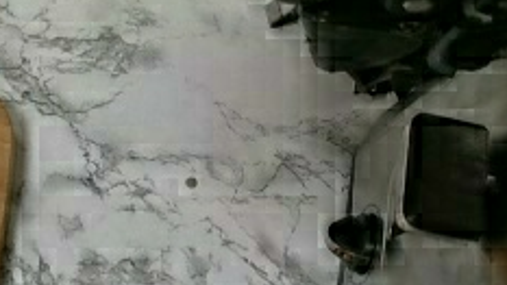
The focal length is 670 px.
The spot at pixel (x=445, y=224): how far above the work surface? 156 mm
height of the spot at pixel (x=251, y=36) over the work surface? 0 mm
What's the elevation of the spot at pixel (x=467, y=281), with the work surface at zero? 141 mm
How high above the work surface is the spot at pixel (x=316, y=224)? 0 mm
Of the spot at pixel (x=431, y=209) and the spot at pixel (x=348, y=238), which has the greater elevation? The spot at pixel (x=431, y=209)
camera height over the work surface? 338 mm
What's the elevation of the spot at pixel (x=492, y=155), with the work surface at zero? 152 mm
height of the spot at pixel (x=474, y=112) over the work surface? 142 mm
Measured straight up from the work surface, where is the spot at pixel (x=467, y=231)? 155 mm
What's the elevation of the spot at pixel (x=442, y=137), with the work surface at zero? 159 mm
